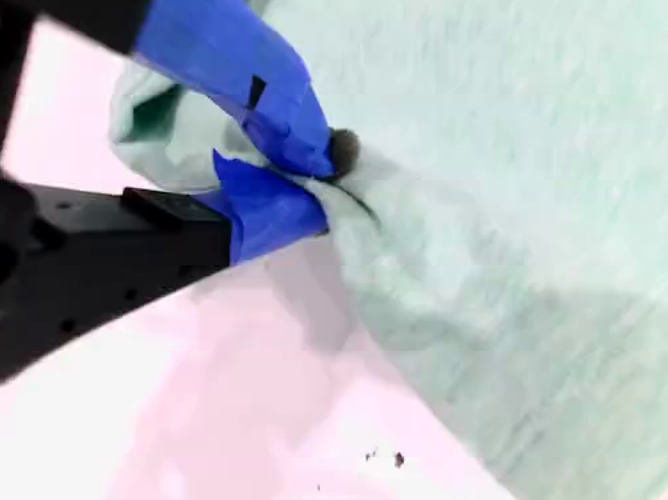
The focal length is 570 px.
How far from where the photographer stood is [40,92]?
23.2 cm

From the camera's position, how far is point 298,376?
160mm

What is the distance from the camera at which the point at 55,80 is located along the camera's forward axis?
8.93 inches

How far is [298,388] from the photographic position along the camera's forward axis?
6.30 inches

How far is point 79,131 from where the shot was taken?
21.9 cm

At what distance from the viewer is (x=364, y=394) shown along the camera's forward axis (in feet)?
0.48
